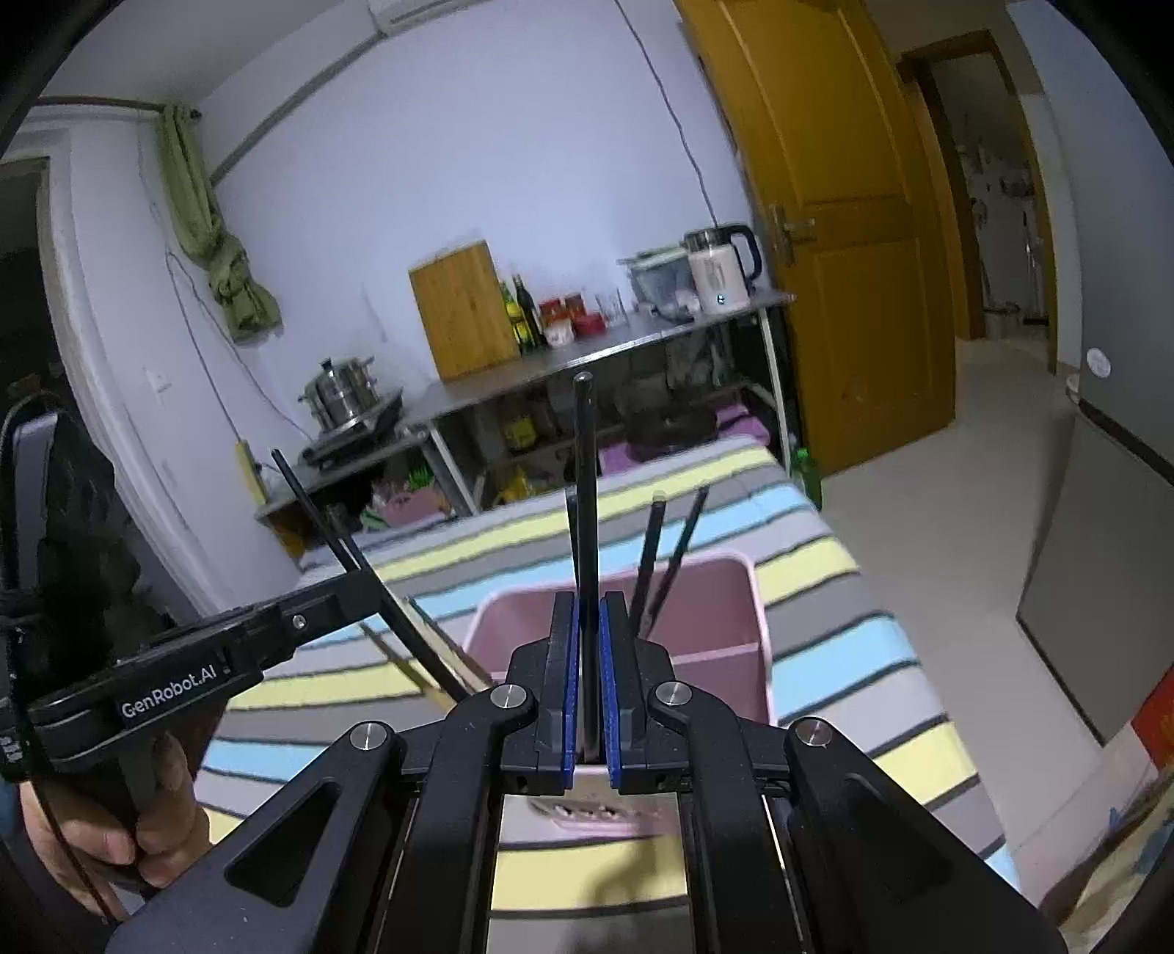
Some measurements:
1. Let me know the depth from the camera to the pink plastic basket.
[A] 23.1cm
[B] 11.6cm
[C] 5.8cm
[A]
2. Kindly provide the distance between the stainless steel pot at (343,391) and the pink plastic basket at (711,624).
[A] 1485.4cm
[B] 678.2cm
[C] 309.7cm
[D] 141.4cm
[D]
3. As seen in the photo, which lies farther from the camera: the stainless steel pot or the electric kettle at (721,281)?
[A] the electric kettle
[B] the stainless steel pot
[B]
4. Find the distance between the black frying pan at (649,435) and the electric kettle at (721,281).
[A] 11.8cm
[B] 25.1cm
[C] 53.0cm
[C]
